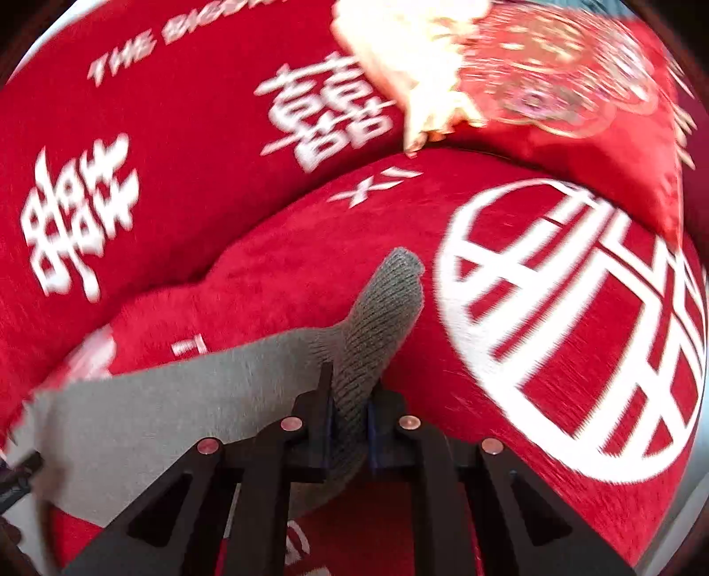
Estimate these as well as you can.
the point at (261, 247) depth value (cm)	27.1
camera range to the point at (446, 211) (cm)	20.5
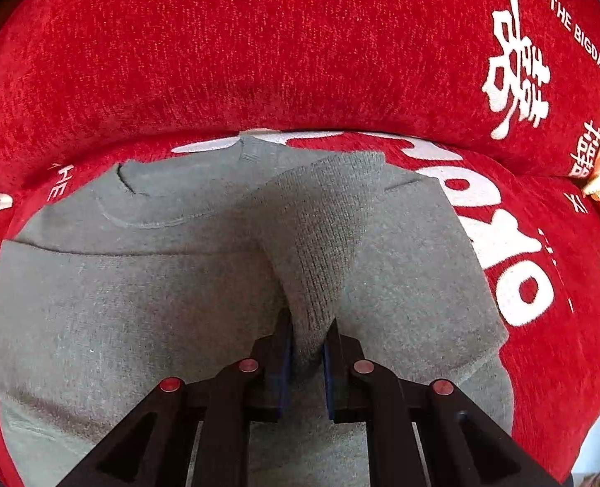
the point at (192, 404) depth value (cm)	6.3
camera range to the point at (163, 152) (cm)	22.2
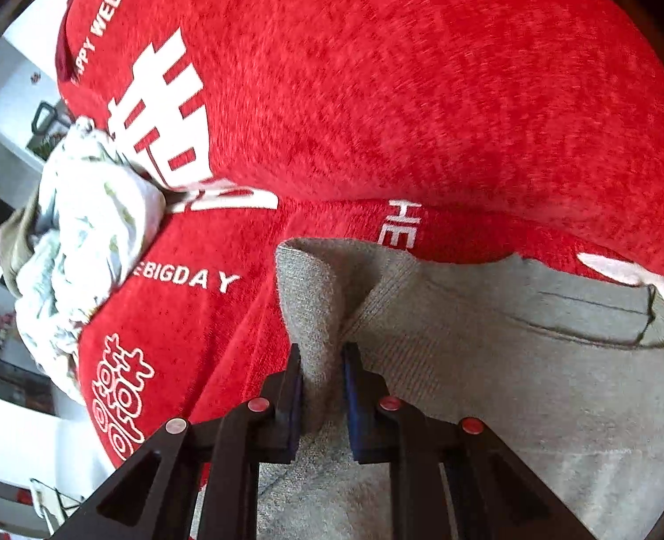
the point at (538, 379) depth value (cm)	11.1
camera range to the point at (152, 387) (cm)	25.2
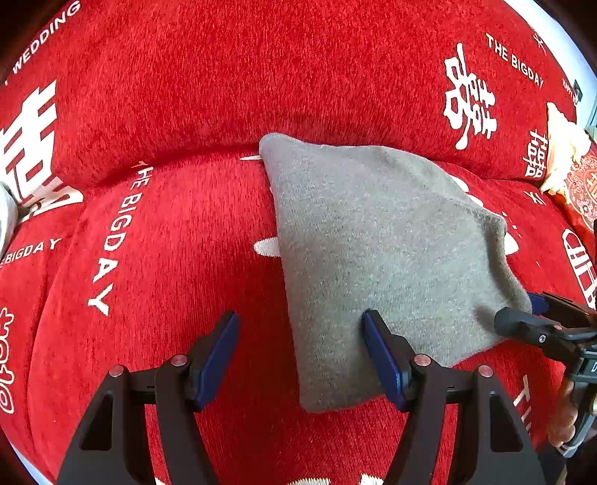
the point at (236, 71) depth value (cm)	20.0
camera range to the point at (221, 372) (cm)	8.2
